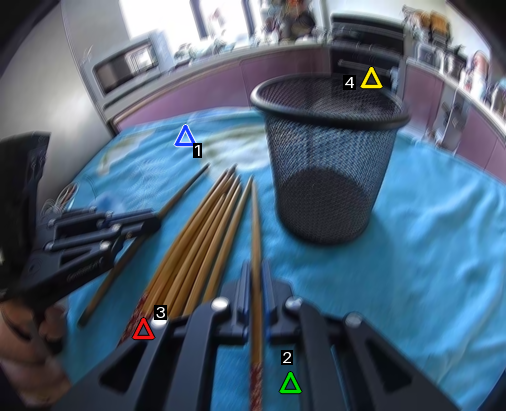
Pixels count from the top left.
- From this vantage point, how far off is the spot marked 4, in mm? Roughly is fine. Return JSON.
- {"result_mm": 1324}
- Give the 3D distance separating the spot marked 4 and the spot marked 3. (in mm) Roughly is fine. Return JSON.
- {"result_mm": 2347}
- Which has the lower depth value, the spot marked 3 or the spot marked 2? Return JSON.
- {"result": "spot marked 3"}
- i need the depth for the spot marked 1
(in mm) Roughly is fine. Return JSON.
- {"result_mm": 285}
